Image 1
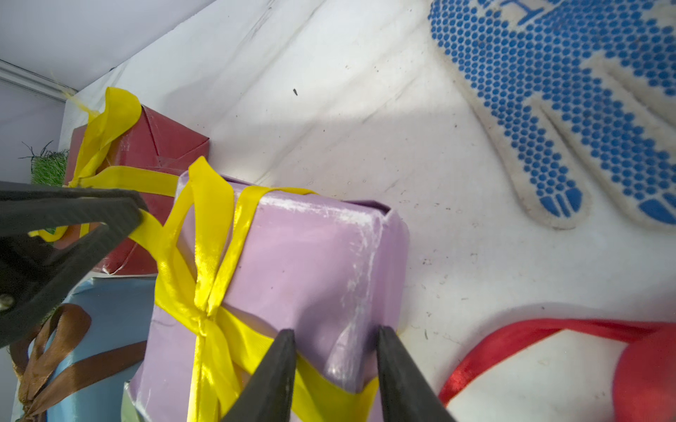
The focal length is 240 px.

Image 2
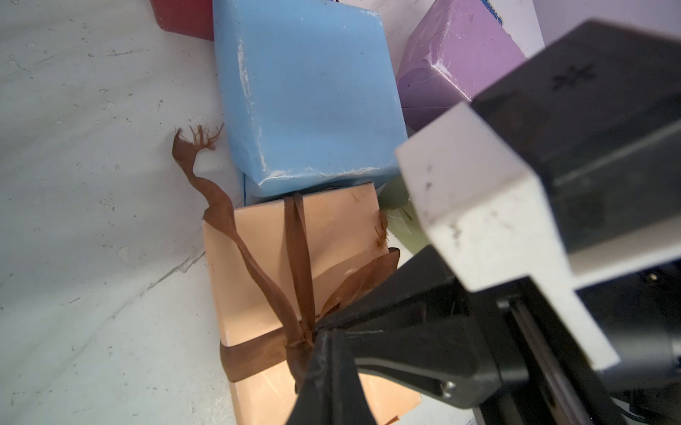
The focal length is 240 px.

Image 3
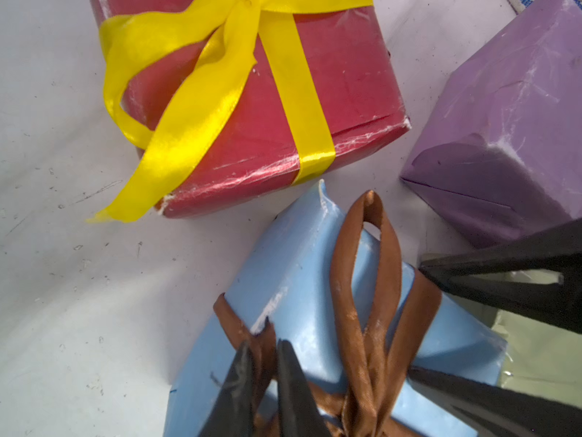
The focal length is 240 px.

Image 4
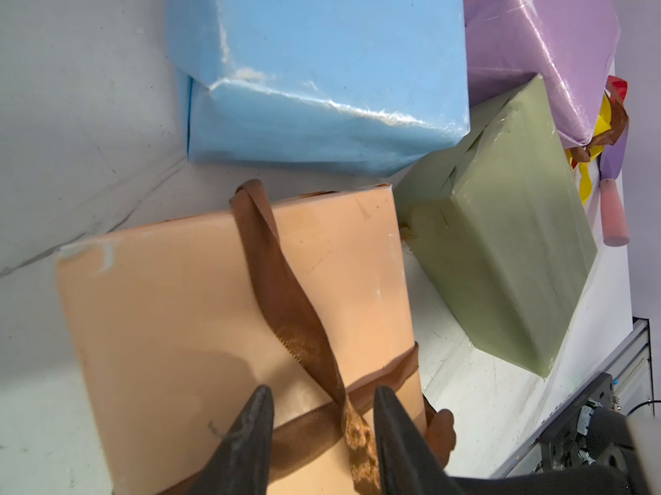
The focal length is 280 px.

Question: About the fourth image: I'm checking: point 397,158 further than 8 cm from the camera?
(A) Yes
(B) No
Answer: (A) Yes

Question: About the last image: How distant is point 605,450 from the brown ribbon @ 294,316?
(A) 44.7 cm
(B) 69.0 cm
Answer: (A) 44.7 cm

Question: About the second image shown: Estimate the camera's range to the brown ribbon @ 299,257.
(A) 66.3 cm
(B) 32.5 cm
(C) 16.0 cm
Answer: (C) 16.0 cm

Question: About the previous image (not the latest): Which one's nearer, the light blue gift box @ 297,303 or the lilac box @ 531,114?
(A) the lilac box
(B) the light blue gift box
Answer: (B) the light blue gift box

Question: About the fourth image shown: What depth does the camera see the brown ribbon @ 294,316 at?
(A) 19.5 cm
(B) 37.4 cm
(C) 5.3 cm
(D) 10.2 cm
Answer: (D) 10.2 cm

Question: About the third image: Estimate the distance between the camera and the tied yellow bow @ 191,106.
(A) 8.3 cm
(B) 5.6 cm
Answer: (A) 8.3 cm

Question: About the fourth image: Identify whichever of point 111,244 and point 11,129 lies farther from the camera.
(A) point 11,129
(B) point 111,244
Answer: (A) point 11,129

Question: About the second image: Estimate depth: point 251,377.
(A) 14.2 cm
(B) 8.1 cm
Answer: (A) 14.2 cm

